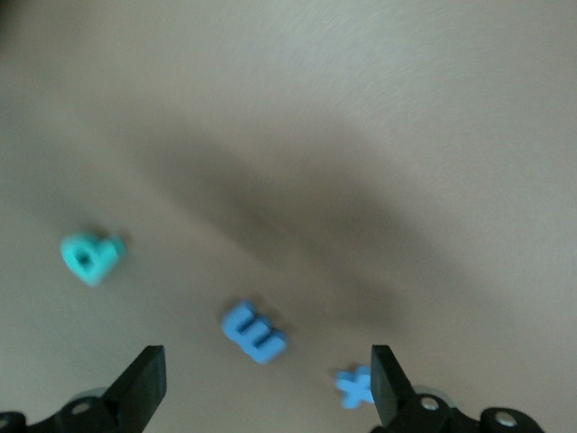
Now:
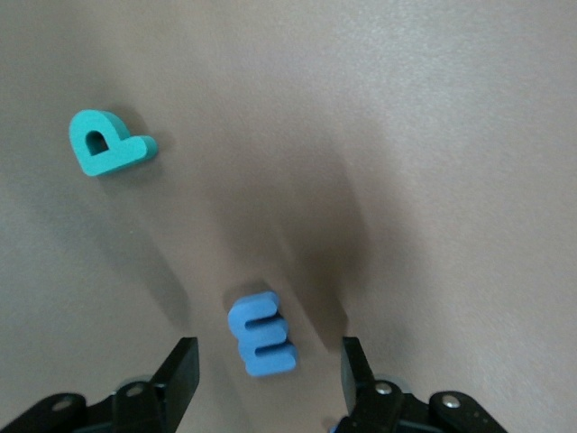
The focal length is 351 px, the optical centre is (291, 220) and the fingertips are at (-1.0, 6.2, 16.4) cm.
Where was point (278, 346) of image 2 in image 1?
[267, 336]
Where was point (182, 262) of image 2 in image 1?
[174, 299]
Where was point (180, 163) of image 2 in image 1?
[143, 246]
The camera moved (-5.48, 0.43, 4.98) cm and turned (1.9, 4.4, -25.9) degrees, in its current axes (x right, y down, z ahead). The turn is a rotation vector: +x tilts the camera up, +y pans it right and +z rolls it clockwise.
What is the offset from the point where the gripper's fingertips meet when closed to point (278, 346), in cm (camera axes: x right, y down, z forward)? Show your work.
Same point in image 1: (267, 336)
Lens distortion: small
With the camera's turn undone = (267, 336) rotated by (-1.9, -4.4, 25.9) degrees = (188, 321)
Parallax in x = 188 - 278 = -90 px
Pixels from centre = 188 - 291 = -103 px
Depth = (focal length × move right - pixels from centre × move ahead) / parallax = (351 × (-5.48) - (-103) × 4.98) / (-90) = (-1923.48 - (-512.94)) / (-90) = -1410.54 / (-90) = 15.7 cm
Right of the camera = (x - centre x) × depth / focal length = (278 - 291) × 15.7 / 351 = -0.6 cm
Down from the camera = (y - centre y) × depth / focal length = (346 - 220) × 15.7 / 351 = 5.6 cm
From the fingertips = (right, down, depth) - fingertips = (-0.6, 5.6, 15.7) - (-1.0, 6.2, 16.4) = (0.4, -0.6, -0.7) cm
Between the fingers? yes
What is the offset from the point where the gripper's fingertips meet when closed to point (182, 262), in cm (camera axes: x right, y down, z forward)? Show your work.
Same point in image 1: (174, 299)
Lens distortion: small
With the camera's turn undone = (174, 299) rotated by (-1.9, -4.4, 25.9) degrees = (117, 246)
Parallax in x = 117 - 182 = -65 px
Pixels from centre = 117 - 291 = -174 px
Depth = (focal length × move right - pixels from centre × move ahead) / parallax = (351 × (-5.48) - (-174) × 4.98) / (-65) = (-1923.48 - (-866.52)) / (-65) = -1056.96 / (-65) = 16.3 cm
Right of the camera = (x - centre x) × depth / focal length = (182 - 291) × 16.3 / 351 = -5.1 cm
Down from the camera = (y - centre y) × depth / focal length = (262 - 220) × 16.3 / 351 = 2.0 cm
From the fingertips = (right, down, depth) - fingertips = (-5.1, 2.0, 16.3) - (-1.0, 6.2, 16.4) = (-4.1, -4.2, -0.1) cm
Between the fingers? no
